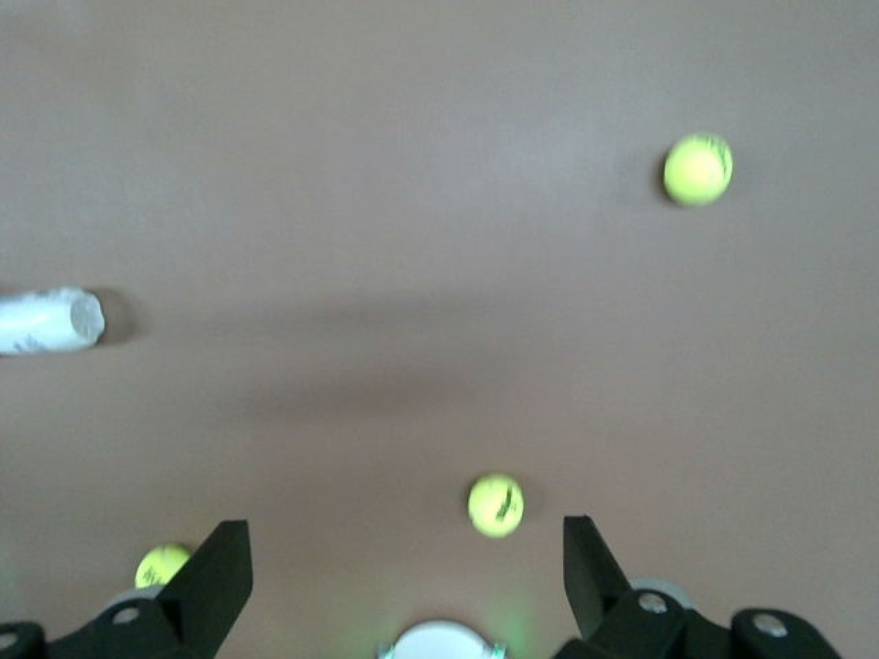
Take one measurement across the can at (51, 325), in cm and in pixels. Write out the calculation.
Real span ≈ 7.3 cm
Opposite edges: (49, 289), (53, 351)
Apparent span = √((53 − 49)² + (351 − 289)²) = 62 px
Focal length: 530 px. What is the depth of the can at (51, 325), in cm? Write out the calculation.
Distance = focal length × real span / apparent span = 530 × 7.3 / 62 = 62.4 cm
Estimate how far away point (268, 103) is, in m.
0.608
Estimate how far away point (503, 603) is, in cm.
73.3
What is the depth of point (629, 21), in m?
0.566
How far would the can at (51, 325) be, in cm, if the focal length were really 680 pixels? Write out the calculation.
Distance = focal length × real span / apparent span = 680 × 7.3 / 62 = 80.1 cm
